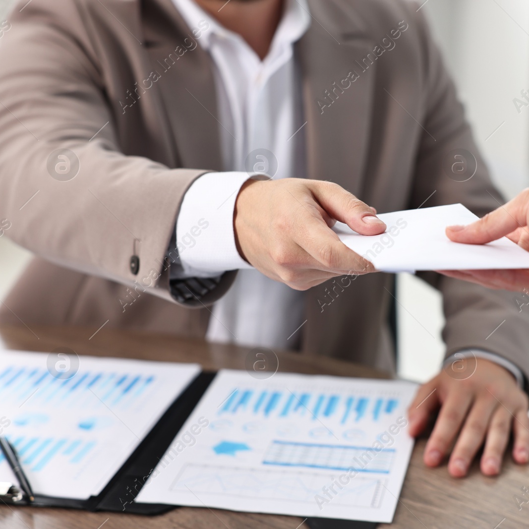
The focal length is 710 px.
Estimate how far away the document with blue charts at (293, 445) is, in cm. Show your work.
Endpoints: (175, 436), (411, 452)
Real size ≈ 28.4 cm
Size in pixels = sqrt((411 - 175)^2 + (452 - 436)^2) = 237 px
Distance from the camera = focal length * real size / size in pixels = 710 * 28.4 / 237 = 85.1 cm
